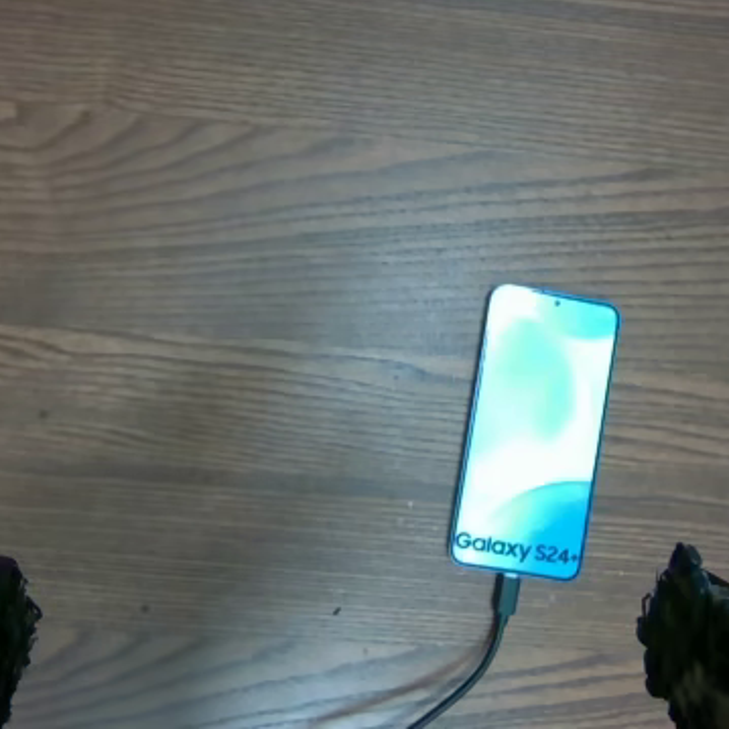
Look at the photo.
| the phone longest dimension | 0.16 m |
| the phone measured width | 0.07 m |
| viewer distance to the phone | 0.37 m |
